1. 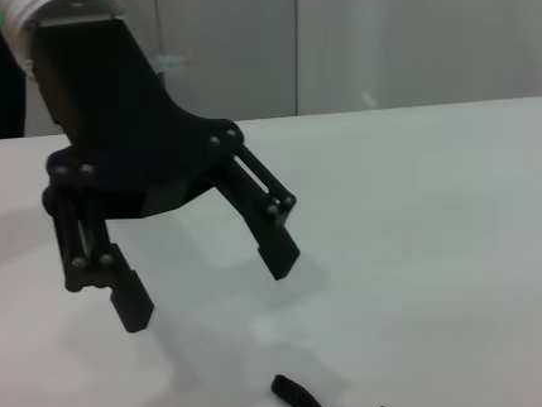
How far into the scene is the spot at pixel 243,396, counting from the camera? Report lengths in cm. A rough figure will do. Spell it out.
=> Forty centimetres.
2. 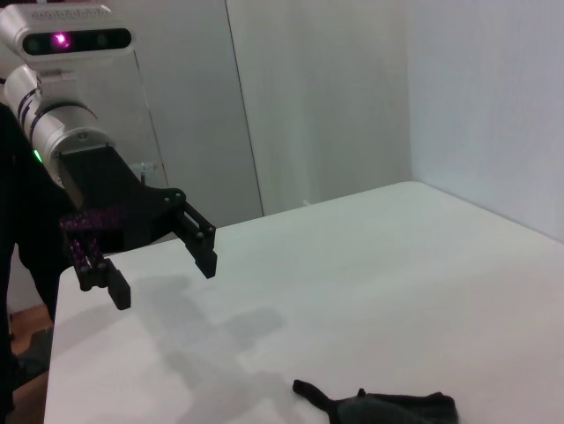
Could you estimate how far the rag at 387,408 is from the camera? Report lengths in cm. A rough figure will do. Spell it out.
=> Thirty-nine centimetres.
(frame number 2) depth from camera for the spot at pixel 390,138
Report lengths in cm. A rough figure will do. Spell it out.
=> One hundred seventeen centimetres.
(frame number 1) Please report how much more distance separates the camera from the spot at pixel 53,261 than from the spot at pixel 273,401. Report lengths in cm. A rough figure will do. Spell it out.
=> Twelve centimetres.
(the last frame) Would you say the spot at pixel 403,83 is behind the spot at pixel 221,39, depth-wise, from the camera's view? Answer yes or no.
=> No.
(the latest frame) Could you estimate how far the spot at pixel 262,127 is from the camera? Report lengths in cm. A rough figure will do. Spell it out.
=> One hundred ninety-eight centimetres.
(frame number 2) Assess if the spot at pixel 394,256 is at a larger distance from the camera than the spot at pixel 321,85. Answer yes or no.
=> No.
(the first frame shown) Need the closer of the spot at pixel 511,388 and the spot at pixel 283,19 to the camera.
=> The spot at pixel 511,388.
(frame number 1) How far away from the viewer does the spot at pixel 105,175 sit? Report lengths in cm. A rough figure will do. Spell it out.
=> Thirty-one centimetres.
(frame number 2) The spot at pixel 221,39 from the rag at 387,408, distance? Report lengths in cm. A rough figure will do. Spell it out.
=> One hundred eighty-three centimetres.
